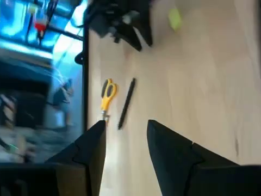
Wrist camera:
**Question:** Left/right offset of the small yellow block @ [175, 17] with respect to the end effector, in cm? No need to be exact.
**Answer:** I'd say 14 cm right.

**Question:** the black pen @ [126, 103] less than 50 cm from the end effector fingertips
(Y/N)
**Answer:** Y

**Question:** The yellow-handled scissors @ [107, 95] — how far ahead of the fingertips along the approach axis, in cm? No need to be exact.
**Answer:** Still 43 cm.

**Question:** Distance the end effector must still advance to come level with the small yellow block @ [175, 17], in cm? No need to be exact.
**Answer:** Approx. 32 cm.

